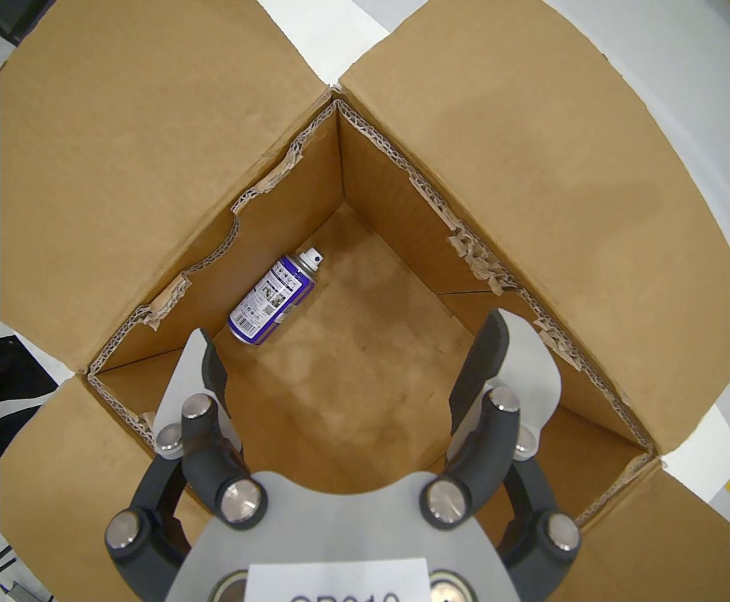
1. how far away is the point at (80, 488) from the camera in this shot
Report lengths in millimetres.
Around 158 mm.
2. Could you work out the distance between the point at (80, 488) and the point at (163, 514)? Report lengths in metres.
Around 0.155 m.
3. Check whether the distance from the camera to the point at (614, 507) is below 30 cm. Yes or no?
Yes.
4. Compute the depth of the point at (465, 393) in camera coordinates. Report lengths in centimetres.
Around 9.5 cm.
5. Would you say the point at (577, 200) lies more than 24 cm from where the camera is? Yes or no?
No.
